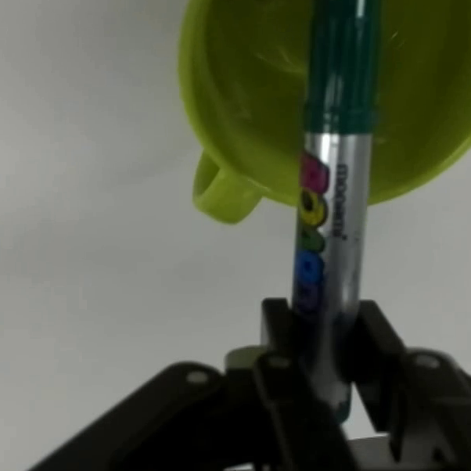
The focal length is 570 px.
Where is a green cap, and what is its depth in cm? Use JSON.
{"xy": [339, 110], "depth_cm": 13.6}
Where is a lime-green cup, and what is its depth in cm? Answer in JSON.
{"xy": [451, 46], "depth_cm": 17.2}
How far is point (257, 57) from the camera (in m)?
0.234
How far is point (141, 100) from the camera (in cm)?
26.0
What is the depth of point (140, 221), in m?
0.307
